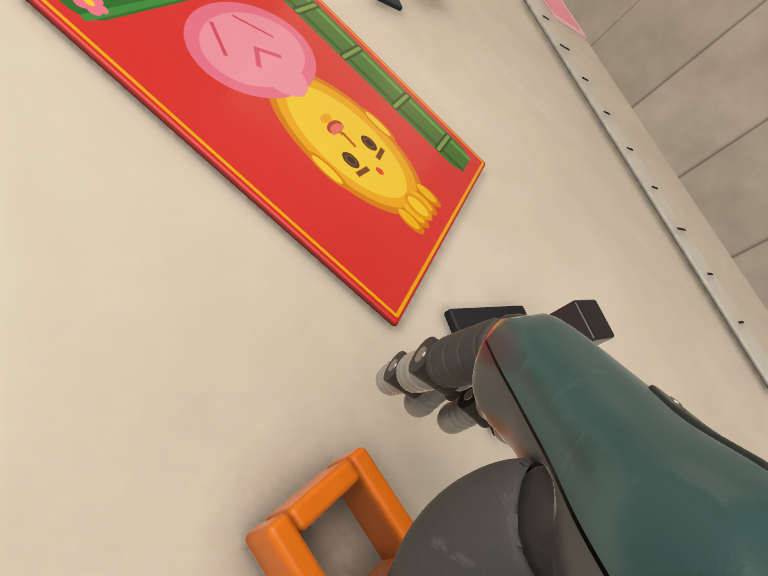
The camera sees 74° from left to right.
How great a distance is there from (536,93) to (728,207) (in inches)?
44.64

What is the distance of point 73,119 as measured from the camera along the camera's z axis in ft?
0.86

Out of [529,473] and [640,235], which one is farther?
[640,235]

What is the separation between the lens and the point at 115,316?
0.23 metres

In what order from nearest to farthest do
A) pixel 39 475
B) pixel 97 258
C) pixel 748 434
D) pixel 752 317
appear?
pixel 39 475 → pixel 97 258 → pixel 748 434 → pixel 752 317

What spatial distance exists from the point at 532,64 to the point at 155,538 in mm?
816

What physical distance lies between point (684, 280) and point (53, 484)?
757 mm

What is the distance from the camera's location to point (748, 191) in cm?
148.7

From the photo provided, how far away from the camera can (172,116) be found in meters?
0.29

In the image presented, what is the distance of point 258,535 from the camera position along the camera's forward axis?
0.654 ft

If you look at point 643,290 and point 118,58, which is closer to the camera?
point 118,58

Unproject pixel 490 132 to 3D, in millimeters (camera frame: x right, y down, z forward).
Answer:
(119, -174, 569)

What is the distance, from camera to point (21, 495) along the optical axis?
17.6 centimetres

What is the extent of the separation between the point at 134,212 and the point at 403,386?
0.541ft

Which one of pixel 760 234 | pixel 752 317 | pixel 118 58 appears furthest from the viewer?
pixel 760 234

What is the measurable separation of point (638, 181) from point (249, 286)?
732 millimetres

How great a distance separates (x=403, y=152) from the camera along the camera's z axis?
1.397ft

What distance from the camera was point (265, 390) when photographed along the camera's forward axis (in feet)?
0.82

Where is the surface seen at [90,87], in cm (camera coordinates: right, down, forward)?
(-16.1, -11.0, 27.8)

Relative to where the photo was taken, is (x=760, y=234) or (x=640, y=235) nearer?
(x=640, y=235)

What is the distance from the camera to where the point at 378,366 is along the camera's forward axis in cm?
30.0

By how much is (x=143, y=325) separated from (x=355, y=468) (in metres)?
0.12

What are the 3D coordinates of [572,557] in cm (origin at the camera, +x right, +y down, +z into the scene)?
(2.8, 4.0, 7.5)
